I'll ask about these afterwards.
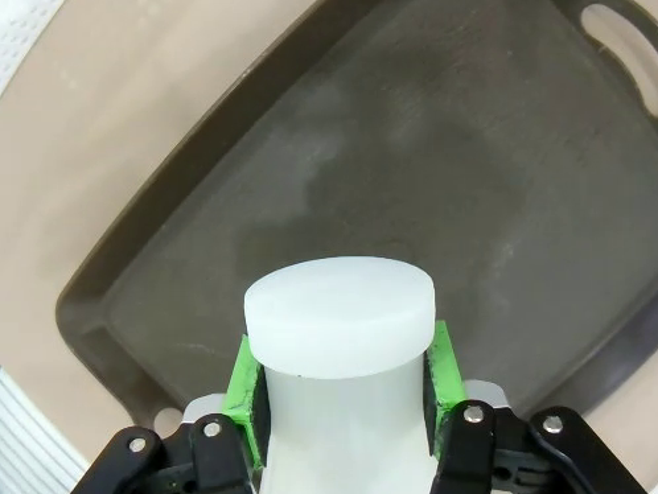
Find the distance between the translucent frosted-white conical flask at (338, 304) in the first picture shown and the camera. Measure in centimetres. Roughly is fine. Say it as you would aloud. Twelve centimetres
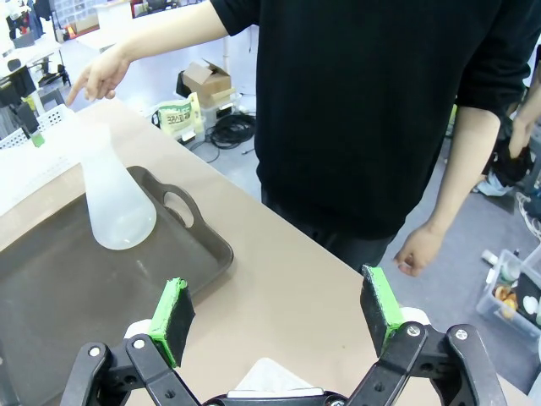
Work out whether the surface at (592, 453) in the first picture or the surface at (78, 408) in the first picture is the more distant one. The surface at (78, 408) in the first picture
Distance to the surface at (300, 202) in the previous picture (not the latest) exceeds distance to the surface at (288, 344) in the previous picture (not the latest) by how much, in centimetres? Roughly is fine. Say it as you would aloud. Sixteen centimetres
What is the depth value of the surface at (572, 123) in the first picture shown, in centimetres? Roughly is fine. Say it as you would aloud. Twenty-five centimetres
